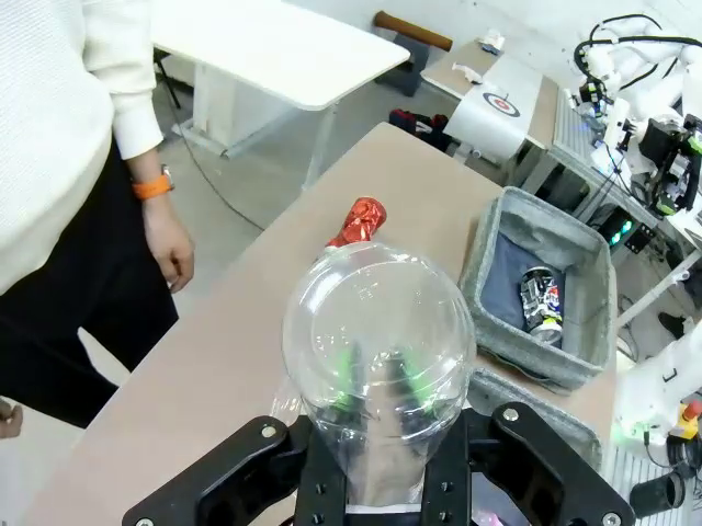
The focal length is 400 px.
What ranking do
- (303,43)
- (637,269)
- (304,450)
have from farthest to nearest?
(637,269), (303,43), (304,450)

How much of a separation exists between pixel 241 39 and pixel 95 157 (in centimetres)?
92.2

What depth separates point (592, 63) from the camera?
1.076m

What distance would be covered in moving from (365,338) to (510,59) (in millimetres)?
2661

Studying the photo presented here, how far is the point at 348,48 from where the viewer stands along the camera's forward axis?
1.118 m

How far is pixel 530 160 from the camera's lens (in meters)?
1.676

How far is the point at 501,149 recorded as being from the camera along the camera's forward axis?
147.5 cm

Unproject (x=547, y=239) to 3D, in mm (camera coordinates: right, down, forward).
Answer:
(336, -51, 634)

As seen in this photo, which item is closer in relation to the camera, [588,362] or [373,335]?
[373,335]

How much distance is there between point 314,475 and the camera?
0.290 ft

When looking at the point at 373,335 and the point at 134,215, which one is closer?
the point at 373,335

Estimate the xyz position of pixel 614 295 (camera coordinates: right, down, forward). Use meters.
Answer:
(0.430, 0.044, 0.560)

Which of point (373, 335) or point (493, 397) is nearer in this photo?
point (373, 335)

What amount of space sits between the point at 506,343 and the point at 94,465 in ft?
1.619

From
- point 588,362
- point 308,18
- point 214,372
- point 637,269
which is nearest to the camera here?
point 214,372

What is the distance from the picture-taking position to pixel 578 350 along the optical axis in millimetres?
529

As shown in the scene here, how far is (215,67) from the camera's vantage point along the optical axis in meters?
0.888

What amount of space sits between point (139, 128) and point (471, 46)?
2301 millimetres

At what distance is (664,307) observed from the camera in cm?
200.3

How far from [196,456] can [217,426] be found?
38mm

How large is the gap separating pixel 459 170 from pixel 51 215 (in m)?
0.690

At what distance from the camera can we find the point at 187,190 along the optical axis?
1718mm

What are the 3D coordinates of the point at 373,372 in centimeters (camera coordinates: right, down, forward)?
(0.4, 2.2, 8.3)
